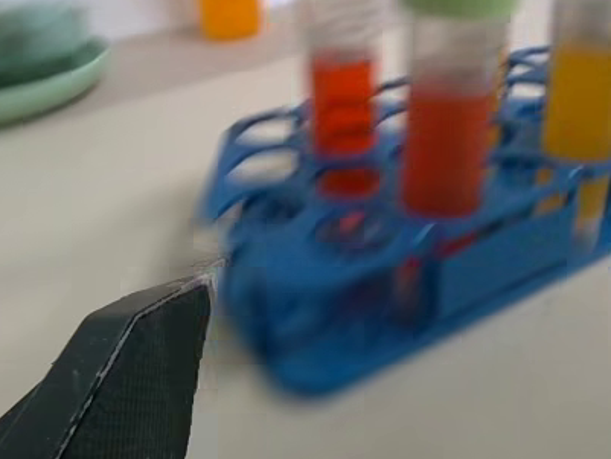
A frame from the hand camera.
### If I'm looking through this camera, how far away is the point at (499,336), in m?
0.209

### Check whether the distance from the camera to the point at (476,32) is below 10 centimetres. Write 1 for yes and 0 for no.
0

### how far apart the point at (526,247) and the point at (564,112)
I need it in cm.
5.3

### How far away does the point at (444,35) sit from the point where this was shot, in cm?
16.7

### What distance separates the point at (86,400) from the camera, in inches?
2.5

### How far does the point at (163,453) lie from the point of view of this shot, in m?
0.081

